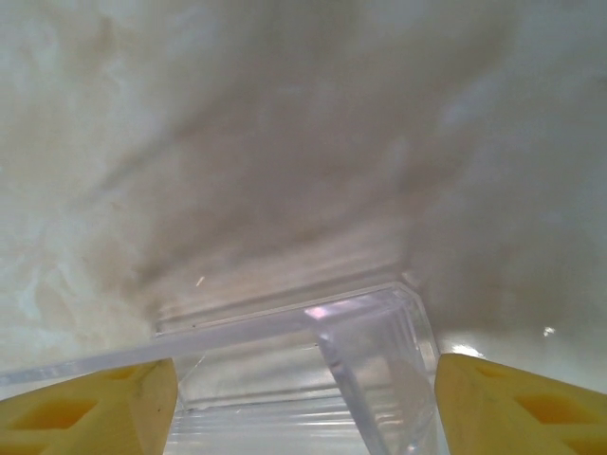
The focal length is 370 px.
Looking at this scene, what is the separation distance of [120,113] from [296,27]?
6.9 cm

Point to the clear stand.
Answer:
(361, 351)

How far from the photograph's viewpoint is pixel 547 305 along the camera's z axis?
0.096m

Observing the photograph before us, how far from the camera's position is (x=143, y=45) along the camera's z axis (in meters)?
0.120

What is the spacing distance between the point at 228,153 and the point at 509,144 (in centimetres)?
7.9

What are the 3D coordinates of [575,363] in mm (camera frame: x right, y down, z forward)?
(72, 35, 97)

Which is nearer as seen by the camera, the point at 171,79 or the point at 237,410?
the point at 171,79

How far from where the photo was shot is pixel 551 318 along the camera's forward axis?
9.7 centimetres

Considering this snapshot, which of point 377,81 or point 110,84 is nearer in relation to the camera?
point 377,81

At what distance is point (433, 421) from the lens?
0.114m

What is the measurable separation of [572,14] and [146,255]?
0.143 metres

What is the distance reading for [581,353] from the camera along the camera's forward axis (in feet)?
0.316

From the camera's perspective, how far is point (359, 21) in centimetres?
9.6

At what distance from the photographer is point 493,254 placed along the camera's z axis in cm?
9.8

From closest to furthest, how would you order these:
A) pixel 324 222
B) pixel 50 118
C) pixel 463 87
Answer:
pixel 463 87 → pixel 324 222 → pixel 50 118

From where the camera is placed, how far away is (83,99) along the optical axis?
0.133m

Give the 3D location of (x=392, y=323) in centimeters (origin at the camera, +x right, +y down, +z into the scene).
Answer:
(2.7, 2.8, 11.2)

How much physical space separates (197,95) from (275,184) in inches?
1.49
